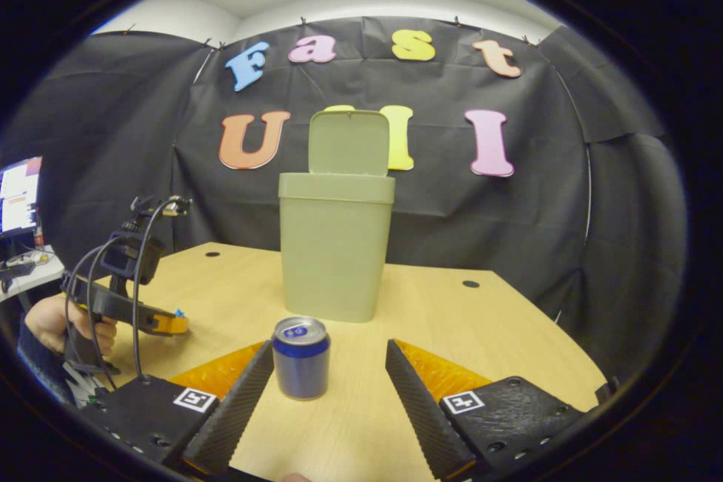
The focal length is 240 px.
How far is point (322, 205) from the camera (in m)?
0.369
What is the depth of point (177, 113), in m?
0.766
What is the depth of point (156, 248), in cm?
24.1
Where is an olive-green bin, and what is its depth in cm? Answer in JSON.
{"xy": [335, 256], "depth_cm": 39.2}
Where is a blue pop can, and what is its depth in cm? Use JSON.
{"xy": [300, 358], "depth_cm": 20.4}
